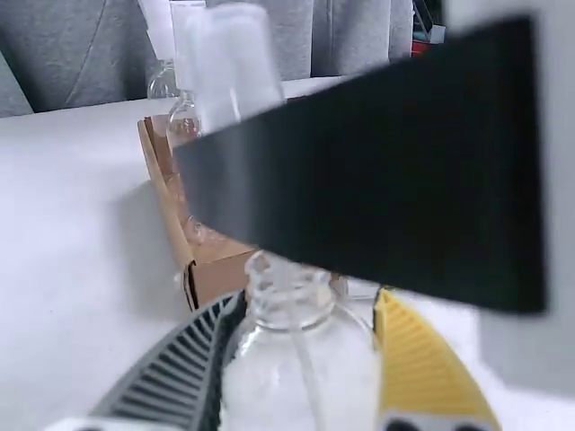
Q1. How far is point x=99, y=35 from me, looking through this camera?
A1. 398 millimetres.

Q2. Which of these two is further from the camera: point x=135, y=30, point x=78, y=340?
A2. Point x=135, y=30.

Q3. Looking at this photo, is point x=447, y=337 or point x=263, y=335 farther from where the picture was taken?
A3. Point x=447, y=337.

